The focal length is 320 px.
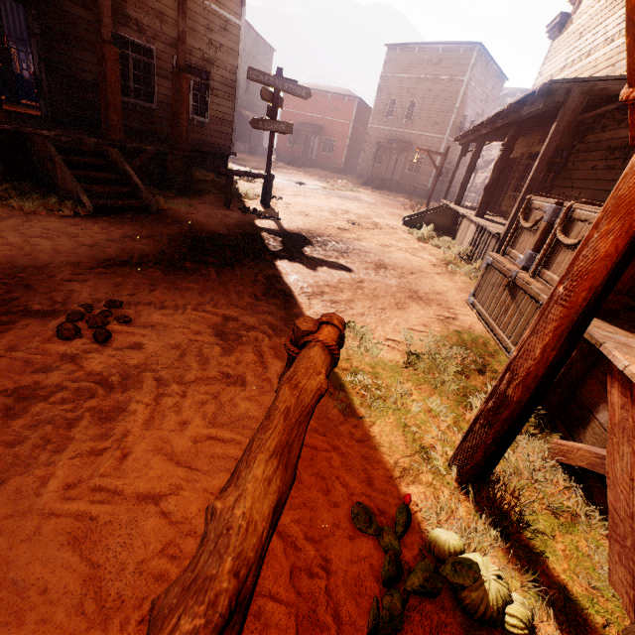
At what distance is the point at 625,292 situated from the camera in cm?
257

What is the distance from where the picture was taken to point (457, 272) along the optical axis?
23.4 feet

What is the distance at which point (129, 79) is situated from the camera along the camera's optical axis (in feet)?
29.6

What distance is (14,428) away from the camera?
175 centimetres

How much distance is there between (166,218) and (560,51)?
15298 mm

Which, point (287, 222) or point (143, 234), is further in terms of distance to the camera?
point (287, 222)

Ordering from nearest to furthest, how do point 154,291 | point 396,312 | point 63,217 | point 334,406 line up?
point 334,406, point 154,291, point 396,312, point 63,217

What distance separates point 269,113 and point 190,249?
18.0ft

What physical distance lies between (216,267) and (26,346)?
7.99 ft

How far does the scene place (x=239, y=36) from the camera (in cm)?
1109

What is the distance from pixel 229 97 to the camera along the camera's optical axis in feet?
38.5

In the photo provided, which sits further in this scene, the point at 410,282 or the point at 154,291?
the point at 410,282

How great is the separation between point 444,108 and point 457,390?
3022 cm

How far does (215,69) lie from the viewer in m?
10.9

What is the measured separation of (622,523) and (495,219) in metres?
10.4

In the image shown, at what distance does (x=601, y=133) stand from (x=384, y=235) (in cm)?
556

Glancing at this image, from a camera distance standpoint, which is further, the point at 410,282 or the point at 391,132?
the point at 391,132

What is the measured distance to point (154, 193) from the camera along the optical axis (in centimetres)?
750

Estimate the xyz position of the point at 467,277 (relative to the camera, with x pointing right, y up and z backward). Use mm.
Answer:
(3262, 872, -6891)

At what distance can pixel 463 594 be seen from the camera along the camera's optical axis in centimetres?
140

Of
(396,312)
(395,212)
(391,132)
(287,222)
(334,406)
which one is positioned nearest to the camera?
(334,406)

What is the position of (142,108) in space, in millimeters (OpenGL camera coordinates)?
(-5261, 6275, -9539)

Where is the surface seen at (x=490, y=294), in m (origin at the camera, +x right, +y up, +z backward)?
(2.56, 0.35, -4.70)
